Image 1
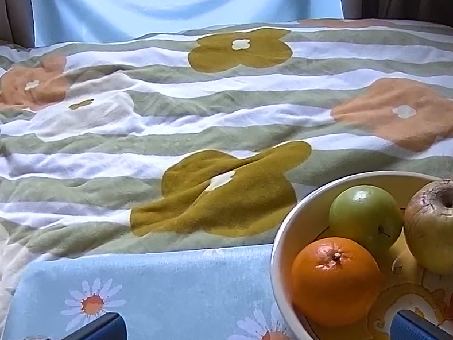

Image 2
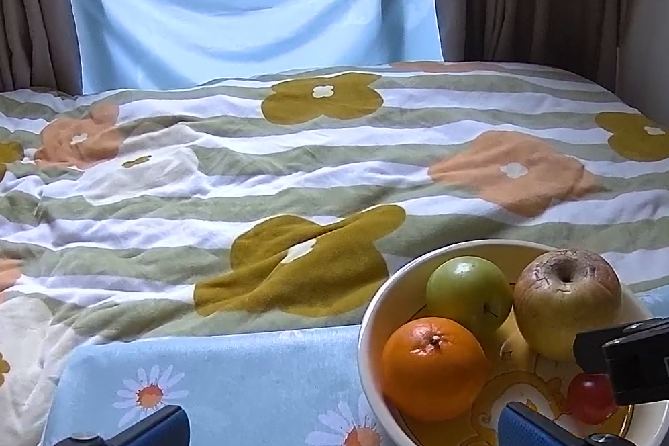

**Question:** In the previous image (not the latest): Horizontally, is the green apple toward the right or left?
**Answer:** Right.

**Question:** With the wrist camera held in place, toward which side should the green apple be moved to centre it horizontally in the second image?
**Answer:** Left.

